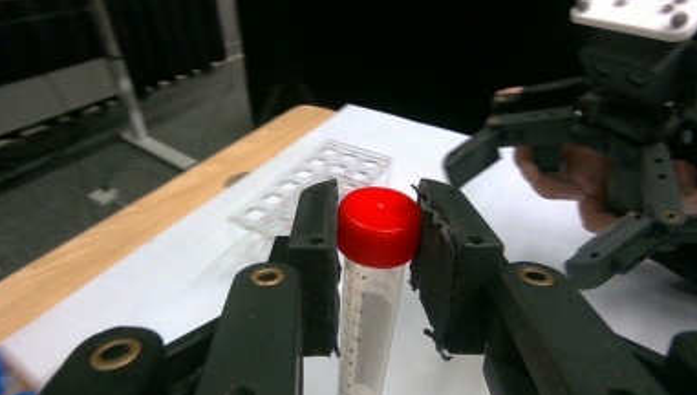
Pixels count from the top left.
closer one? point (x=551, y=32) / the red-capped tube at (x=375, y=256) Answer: The closer one is the red-capped tube at (x=375, y=256).
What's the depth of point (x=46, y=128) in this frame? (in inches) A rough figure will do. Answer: 74 inches.
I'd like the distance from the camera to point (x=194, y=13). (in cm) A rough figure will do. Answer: I'd estimate 230 centimetres.
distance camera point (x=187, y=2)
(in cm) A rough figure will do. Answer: Close to 223 centimetres.
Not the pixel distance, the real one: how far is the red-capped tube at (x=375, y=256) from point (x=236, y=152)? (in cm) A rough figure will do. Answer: My estimate is 53 centimetres.
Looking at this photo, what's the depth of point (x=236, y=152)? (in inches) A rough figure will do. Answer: Around 23 inches.
